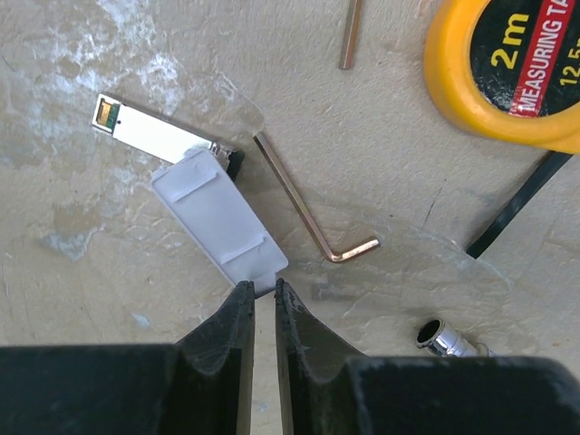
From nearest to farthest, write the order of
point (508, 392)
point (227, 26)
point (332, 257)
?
1. point (508, 392)
2. point (227, 26)
3. point (332, 257)

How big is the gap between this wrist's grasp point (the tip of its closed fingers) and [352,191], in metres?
0.051

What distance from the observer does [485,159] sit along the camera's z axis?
147 mm

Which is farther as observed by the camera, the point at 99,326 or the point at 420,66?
the point at 99,326

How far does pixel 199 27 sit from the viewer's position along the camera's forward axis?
13.7cm

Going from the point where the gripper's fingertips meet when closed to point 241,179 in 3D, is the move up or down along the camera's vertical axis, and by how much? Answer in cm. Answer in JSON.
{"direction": "up", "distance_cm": 4.3}

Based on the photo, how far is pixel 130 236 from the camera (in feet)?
0.539

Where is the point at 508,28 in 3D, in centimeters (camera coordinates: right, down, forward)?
(6.2, -5.4, 11.5)

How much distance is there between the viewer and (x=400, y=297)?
0.546 feet

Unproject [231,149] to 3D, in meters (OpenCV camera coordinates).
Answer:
(-0.022, -0.026, 0.149)

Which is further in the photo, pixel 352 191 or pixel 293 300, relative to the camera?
pixel 352 191

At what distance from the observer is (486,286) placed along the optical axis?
16.3 centimetres

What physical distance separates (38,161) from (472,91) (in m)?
0.162

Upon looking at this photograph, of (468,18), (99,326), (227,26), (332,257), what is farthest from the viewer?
(99,326)

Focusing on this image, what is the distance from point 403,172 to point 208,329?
9.5 centimetres

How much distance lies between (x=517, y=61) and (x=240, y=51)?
88 millimetres

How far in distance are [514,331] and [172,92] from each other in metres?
0.169

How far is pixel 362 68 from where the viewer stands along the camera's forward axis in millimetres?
139

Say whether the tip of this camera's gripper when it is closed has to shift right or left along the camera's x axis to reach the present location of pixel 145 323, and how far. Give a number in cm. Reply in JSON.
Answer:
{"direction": "left", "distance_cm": 5.8}

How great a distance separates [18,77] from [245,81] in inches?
3.47

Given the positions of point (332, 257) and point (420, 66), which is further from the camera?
point (332, 257)

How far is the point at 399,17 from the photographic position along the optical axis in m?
0.133

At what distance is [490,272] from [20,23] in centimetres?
20.3

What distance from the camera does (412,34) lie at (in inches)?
5.31

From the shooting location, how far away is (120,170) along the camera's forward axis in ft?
0.510

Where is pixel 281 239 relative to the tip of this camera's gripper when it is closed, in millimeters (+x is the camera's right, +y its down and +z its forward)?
(5, -19, 13)

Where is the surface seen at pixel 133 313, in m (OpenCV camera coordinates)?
(-0.072, 0.044, 0.176)
